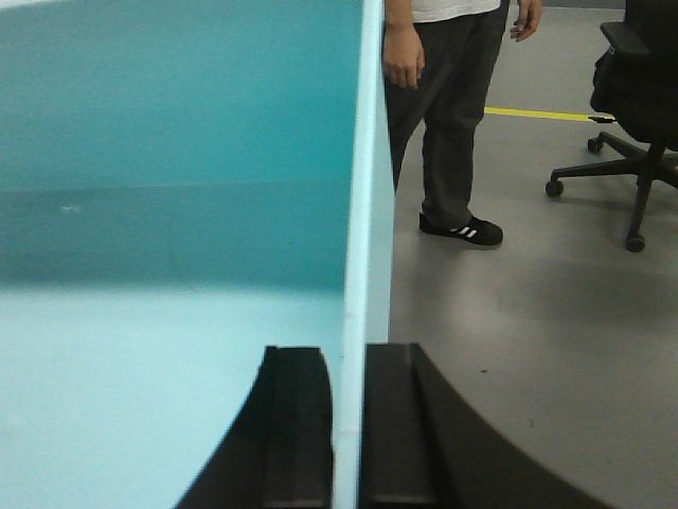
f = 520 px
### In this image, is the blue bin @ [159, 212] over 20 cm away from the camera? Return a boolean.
True

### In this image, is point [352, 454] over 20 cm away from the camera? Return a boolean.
False

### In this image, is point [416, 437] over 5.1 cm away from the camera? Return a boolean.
True

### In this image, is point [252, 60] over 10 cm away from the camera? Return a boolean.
True

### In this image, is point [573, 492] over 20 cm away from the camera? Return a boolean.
False

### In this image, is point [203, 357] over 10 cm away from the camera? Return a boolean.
True

